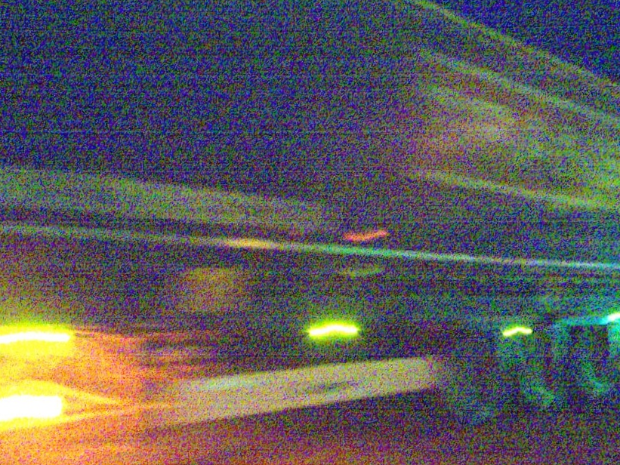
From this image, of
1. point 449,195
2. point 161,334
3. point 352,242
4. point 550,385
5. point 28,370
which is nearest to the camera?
point 28,370

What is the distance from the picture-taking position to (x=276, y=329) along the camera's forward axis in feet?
19.7

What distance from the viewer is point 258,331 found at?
18.7ft

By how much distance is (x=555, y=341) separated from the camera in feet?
29.2

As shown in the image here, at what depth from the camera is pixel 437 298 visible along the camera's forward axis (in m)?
7.03

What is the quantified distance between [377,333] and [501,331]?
1.46 metres

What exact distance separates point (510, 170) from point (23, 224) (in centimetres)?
543

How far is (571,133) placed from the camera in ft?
29.6

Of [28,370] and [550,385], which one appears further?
[550,385]

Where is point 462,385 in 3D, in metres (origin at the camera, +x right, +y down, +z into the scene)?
(1.48, 1.45, 7.50)

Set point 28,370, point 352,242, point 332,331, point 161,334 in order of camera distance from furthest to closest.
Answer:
point 332,331 > point 352,242 > point 161,334 > point 28,370

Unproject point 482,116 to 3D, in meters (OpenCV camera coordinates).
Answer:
(1.66, -1.08, 7.64)

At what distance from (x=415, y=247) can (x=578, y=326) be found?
3.82 metres

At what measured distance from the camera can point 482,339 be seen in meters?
7.67

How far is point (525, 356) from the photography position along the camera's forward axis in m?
8.49

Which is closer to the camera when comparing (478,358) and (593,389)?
(478,358)

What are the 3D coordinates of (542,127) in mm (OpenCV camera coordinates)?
(2505, -1092, 8551)

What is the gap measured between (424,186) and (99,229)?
346 centimetres

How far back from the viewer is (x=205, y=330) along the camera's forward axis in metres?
5.25

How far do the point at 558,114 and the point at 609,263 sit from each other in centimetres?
200

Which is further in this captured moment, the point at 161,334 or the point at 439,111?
the point at 439,111

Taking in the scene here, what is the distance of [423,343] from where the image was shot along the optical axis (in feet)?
25.4

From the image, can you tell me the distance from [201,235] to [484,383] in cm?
402
